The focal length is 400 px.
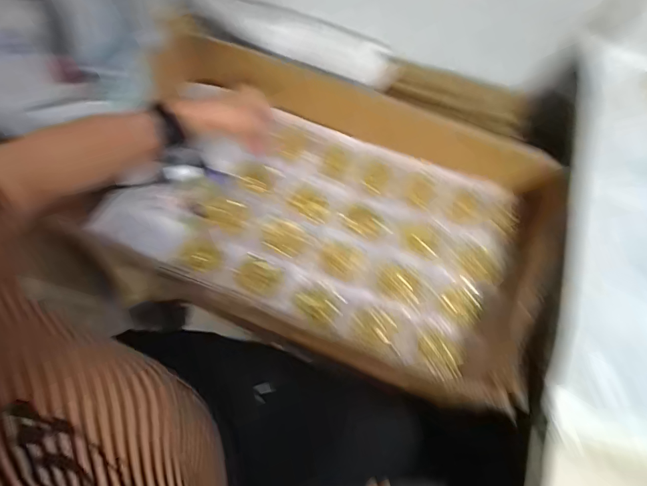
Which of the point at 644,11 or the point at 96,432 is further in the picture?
the point at 644,11

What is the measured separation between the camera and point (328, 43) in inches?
25.05

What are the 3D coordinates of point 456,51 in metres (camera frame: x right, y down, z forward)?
(0.199, -0.284, 0.589)

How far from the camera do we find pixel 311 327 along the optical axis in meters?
0.50

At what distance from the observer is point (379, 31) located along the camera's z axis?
607mm

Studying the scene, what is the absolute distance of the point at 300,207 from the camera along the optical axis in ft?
1.85

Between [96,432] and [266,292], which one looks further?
[266,292]

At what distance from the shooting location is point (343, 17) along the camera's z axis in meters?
0.61

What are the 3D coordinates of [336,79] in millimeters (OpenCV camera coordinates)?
(19, -243, 589)

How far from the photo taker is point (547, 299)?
0.45m

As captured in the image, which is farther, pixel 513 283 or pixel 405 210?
pixel 405 210

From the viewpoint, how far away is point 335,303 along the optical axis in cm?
51.3

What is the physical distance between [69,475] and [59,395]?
0.155 feet

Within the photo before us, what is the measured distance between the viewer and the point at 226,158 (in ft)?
1.90

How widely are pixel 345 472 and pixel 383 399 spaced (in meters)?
0.11

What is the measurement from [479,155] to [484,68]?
127 mm

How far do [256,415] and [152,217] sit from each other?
13.26 inches

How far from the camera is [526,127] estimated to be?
633mm

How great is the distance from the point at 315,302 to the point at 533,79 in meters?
0.46

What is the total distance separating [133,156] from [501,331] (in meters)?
0.47

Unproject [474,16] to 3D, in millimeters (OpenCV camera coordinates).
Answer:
(207, -311, 544)

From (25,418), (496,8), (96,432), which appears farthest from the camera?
(496,8)

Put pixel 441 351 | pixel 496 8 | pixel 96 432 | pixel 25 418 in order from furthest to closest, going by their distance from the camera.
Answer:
pixel 496 8
pixel 441 351
pixel 96 432
pixel 25 418
